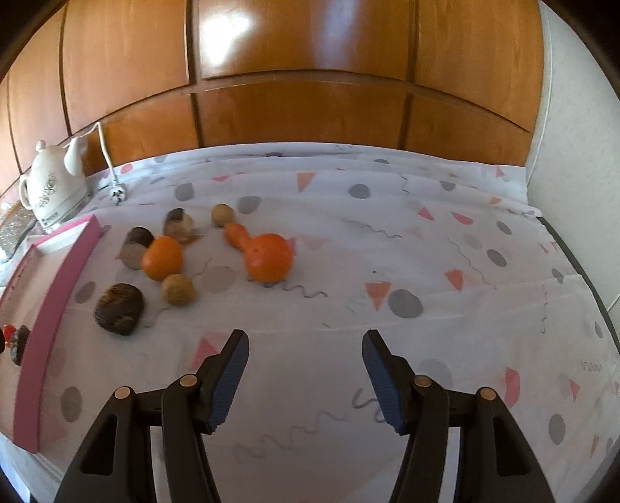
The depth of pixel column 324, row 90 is 32.4 centimeters.
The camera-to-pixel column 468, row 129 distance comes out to 34.2 centimeters.
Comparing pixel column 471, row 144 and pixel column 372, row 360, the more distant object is pixel column 471, row 144.
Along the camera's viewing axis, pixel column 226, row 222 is 24.1 centimeters out.
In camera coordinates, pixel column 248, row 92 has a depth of 32.1 centimeters.
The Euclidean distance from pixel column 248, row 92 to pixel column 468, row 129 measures 43.8 centimeters.
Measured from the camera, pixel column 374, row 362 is 9.3 centimeters away.
